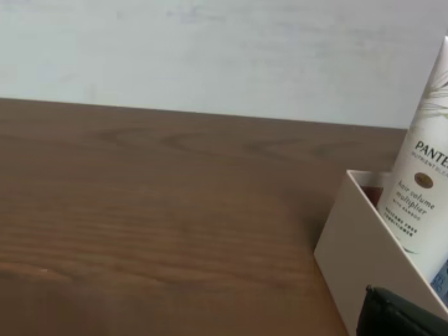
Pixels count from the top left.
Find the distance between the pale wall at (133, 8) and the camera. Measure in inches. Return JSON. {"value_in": 20.7}
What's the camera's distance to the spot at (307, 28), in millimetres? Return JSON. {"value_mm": 587}
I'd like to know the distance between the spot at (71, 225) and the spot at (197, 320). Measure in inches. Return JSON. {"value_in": 5.8}
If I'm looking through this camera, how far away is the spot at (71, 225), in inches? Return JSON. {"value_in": 13.9}
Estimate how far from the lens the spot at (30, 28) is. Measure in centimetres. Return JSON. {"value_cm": 51.3}
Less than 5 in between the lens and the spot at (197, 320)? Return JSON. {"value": false}
